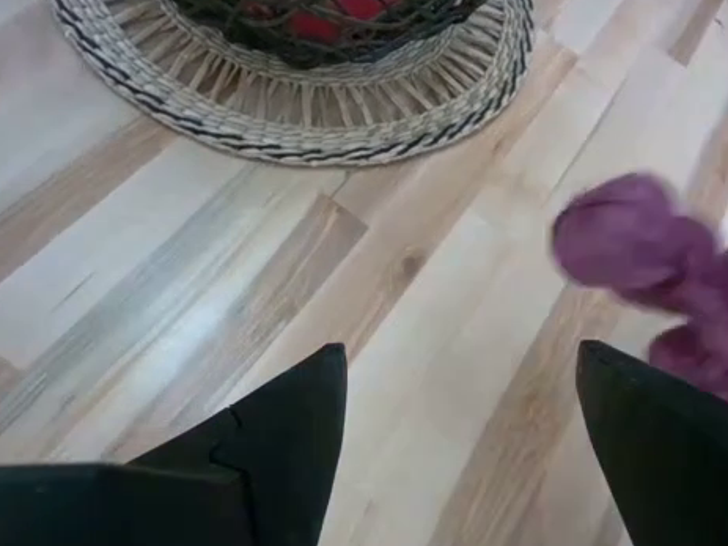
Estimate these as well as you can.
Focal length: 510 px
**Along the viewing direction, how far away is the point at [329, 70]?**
roughly 36.8cm

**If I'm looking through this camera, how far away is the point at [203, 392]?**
roughly 28.4cm

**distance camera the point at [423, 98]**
roughly 38.0cm

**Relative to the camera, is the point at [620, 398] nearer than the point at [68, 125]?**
yes

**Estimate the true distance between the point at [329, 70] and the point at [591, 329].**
roughly 26.0cm

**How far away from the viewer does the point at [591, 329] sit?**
roughly 33.7cm

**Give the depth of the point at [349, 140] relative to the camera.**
roughly 35.4cm

